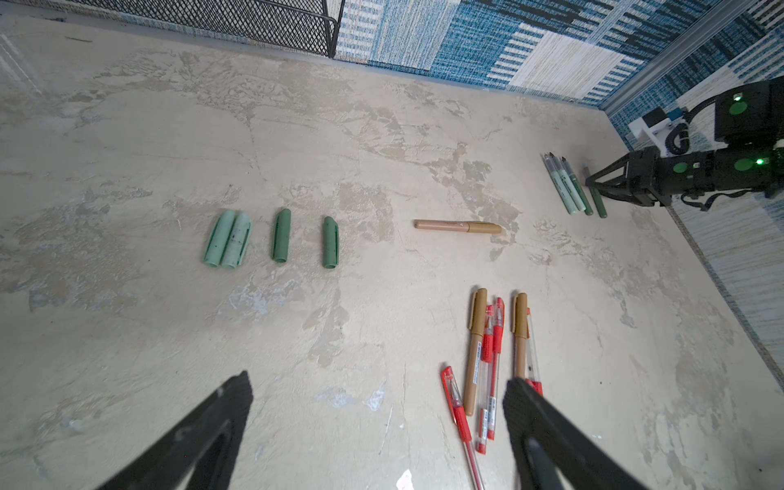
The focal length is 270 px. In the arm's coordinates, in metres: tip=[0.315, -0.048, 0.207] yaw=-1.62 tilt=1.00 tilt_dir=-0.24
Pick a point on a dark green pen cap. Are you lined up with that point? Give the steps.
Dark green pen cap: pixel (284, 217)
Spot straight below the gripper: (313, 399)
Gap right in the image ~ -0.050 m
Gap up in the image ~ 0.168 m
Image right, in the arm's axes = (cos(yaw), sin(yaw)) = (cos(-1.62), sin(-1.62)) = (-0.049, -0.999)
Image up, in the arm's axes = (-sin(yaw), cos(yaw)) = (0.999, -0.049)
Move = gap right * image right + gap up * image up = -0.050 * (-0.049, -0.999) + 0.168 * (0.999, -0.049) = (0.170, 0.042) m
New position = tip + move = (0.315, -0.048) + (0.170, 0.042) = (0.485, -0.006) m
Distance to move = sqrt(0.170**2 + 0.042**2) = 0.175 m
Lined up (within 0.02 m)? 0.175 >= 0.02, so no
